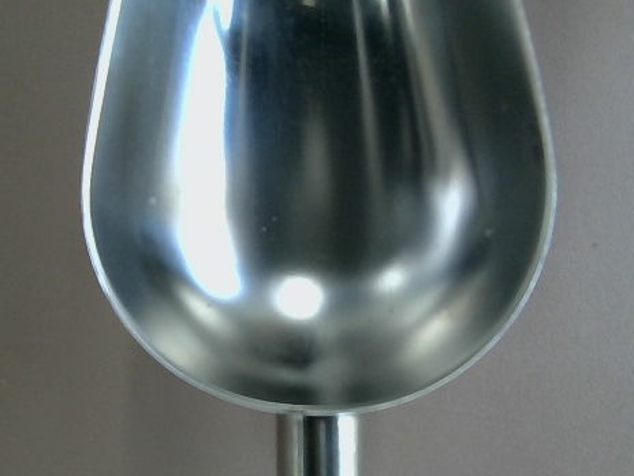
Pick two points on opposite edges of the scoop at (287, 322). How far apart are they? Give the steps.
Physical size ≈ 7.7 cm
Opposite edges: (125, 322), (508, 322)
Apparent size = 508 - 125 = 383 px
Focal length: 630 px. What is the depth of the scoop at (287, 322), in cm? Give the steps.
Depth = focal length · physical size / apparent size = 630 · 7.7 / 383 = 12.7 cm
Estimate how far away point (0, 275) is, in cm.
22.9
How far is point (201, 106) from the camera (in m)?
0.131
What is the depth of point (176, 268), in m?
0.130
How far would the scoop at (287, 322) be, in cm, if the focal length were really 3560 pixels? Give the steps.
Depth = focal length · physical size / apparent size = 3560 · 7.7 / 383 = 71.6 cm
